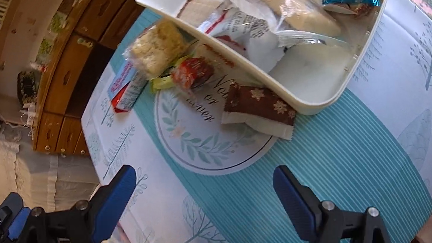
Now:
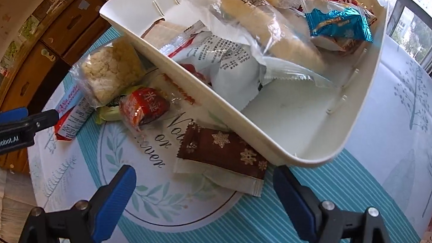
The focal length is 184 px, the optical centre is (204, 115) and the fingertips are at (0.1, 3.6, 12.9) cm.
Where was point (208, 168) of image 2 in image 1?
[249, 117]
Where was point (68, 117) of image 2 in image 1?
[124, 92]
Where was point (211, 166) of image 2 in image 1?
[251, 115]
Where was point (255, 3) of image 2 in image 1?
out of view
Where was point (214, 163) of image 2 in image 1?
[253, 114]
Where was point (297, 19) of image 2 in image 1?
out of view
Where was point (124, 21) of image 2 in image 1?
[159, 4]
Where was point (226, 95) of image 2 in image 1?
[257, 58]
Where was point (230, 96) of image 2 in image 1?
[260, 59]
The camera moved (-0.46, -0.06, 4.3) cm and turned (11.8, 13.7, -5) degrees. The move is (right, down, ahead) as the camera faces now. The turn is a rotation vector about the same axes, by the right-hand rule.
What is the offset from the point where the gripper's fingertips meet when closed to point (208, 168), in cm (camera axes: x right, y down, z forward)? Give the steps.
In image 1: (249, 117)
Lens distortion: too large to triangulate
Depth by eye: about 15.4 cm
Right of the camera = (x - centre x) * depth / focal length = (208 - 204) * 15.4 / 184 = 0.3 cm
Down from the camera = (y - centre y) * depth / focal length = (168 - 115) * 15.4 / 184 = 4.4 cm
Offset = (right, down, depth) - fingertips = (0.3, 4.4, 15.4) - (0.1, 3.6, 12.9) = (0.2, 0.8, 2.5) cm
Would the fingertips close on that exact spot? no
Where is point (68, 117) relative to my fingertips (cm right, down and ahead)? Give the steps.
In image 1: (124, 92)
Lens distortion: too large to triangulate
Depth by eye: about 21.0 cm
Right of the camera: about -19.4 cm
Down from the camera: about 0.2 cm
Offset = (right, down, depth) - fingertips = (-19.4, 0.2, 21.0) - (0.1, 3.6, 12.9) = (-19.5, -3.4, 8.1) cm
Would the fingertips close on that exact spot? no
